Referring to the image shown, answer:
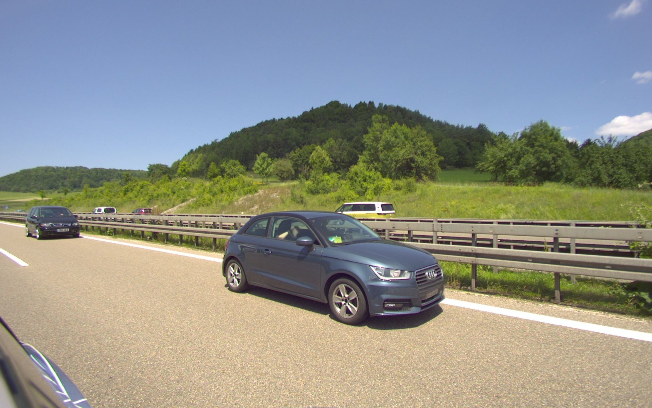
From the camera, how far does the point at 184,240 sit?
49.5 ft

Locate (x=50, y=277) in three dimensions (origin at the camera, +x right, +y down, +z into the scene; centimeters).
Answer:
(-595, 161, 746)

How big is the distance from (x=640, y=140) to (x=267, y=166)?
54.5 meters

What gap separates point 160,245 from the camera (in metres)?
14.3

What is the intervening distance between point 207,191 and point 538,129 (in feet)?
192

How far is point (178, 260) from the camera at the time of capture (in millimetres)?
9638

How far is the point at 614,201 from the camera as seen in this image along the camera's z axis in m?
23.1

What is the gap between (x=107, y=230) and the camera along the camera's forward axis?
20605 millimetres

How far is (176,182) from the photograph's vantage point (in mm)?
78827

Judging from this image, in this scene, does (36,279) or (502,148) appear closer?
(36,279)

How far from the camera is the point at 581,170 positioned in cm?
4794

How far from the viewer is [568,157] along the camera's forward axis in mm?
46892

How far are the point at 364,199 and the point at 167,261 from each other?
101ft

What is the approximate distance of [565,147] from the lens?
4876 centimetres

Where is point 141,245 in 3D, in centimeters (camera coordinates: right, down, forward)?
(-750, 171, 1415)

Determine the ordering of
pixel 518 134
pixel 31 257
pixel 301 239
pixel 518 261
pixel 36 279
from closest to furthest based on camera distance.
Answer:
pixel 301 239 → pixel 518 261 → pixel 36 279 → pixel 31 257 → pixel 518 134

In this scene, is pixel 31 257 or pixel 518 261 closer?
pixel 518 261

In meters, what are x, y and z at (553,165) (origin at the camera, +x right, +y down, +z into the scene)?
(33.18, -5.25, 48.30)

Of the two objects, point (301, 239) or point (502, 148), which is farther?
point (502, 148)

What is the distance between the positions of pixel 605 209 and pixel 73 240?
31.1 metres

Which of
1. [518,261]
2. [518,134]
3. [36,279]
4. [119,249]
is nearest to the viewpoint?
[518,261]

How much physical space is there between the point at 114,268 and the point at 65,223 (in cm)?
1190

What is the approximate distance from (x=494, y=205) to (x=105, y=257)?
27.0 m
